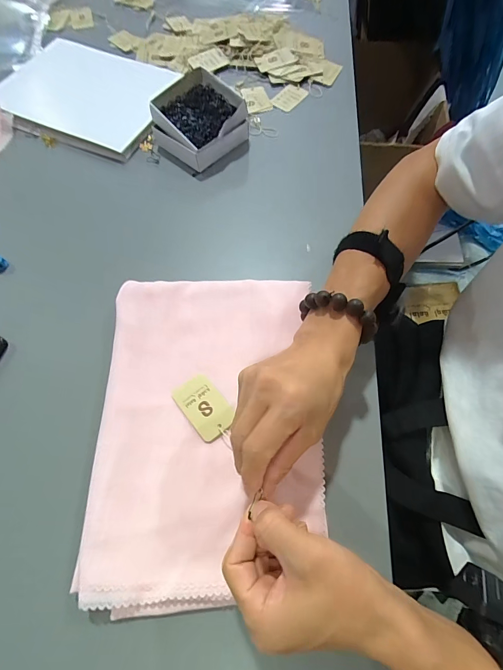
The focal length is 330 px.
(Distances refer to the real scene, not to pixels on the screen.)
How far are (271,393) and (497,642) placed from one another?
0.761 ft

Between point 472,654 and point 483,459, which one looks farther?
point 483,459

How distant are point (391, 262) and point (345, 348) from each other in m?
0.095

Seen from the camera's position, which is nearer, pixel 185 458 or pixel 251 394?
pixel 251 394

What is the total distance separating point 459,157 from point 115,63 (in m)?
0.627

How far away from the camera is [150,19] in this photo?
696mm

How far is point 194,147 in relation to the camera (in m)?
0.478

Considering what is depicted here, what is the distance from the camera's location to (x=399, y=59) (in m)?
0.982

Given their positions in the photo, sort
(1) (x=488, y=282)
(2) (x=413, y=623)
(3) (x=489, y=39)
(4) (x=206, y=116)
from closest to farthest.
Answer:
(2) (x=413, y=623) < (1) (x=488, y=282) < (4) (x=206, y=116) < (3) (x=489, y=39)

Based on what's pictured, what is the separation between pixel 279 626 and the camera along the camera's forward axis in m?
0.184

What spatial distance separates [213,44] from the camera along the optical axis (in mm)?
617

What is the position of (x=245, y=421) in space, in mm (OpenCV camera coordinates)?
(-4, 64, 232)

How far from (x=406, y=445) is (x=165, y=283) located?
1.107 feet

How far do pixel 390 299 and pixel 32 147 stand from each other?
0.576 meters

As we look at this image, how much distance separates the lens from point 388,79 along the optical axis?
1033mm

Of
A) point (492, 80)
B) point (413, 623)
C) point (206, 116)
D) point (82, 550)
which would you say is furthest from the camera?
point (492, 80)

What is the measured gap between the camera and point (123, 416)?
0.322 meters

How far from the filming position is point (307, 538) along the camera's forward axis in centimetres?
19.7

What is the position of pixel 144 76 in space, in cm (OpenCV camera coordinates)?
(-18.5, -45.2, 64.0)

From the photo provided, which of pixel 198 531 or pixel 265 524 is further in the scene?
pixel 198 531

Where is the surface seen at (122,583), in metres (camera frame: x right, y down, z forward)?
(-0.107, 0.209, 0.263)

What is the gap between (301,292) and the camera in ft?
1.229

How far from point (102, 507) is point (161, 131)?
1.619 feet
